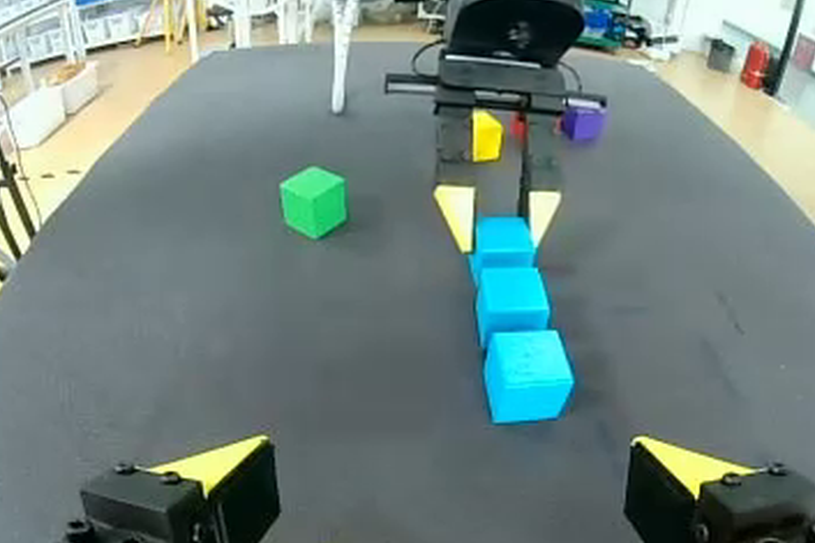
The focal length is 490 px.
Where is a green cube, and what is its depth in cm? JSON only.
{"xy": [312, 197], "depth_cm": 27.6}
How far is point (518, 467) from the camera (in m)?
0.194
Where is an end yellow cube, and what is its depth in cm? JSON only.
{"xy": [488, 130], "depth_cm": 37.6}
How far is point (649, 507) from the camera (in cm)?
8.9
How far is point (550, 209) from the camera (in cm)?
27.9
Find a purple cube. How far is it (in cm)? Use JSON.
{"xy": [589, 130], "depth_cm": 44.0}
